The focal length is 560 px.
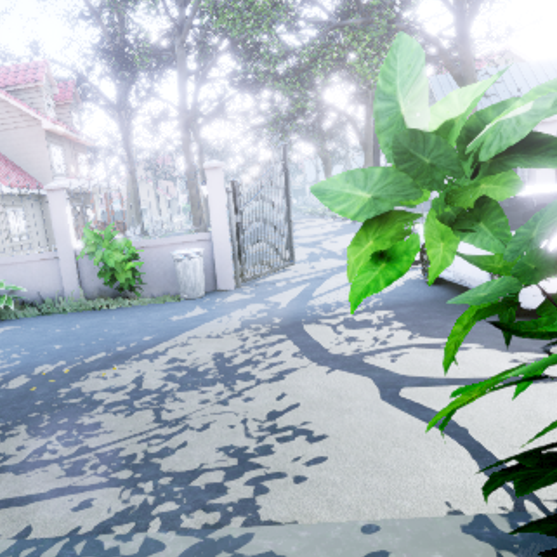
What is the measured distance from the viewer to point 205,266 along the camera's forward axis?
11.8 metres

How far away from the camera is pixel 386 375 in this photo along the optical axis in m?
5.48

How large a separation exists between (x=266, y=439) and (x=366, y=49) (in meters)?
13.7

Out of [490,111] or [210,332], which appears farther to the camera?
[210,332]

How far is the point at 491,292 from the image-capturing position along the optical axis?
159 centimetres

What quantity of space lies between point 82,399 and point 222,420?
5.62 ft

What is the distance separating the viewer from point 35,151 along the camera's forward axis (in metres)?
27.2

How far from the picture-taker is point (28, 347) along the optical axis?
26.1 feet

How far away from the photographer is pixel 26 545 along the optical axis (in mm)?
2566

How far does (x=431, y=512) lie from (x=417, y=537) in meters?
0.51

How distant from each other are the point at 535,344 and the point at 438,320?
1519mm

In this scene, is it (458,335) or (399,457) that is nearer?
(458,335)

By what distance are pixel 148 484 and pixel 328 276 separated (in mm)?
9153

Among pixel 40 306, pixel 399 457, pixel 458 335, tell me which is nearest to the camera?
pixel 458 335

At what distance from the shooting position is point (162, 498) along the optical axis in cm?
330

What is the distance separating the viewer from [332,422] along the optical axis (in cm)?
441

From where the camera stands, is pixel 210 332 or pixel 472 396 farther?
pixel 210 332

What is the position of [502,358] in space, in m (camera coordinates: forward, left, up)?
(5.78, -2.10, -0.82)

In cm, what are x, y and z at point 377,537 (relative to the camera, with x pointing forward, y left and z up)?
(261, -47, -123)

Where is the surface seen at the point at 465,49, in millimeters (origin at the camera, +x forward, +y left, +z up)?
(19518, -5409, 6718)

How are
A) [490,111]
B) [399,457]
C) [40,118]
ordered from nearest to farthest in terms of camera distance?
[490,111]
[399,457]
[40,118]

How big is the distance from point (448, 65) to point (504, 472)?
19.9 m

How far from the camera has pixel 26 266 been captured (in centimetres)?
1148
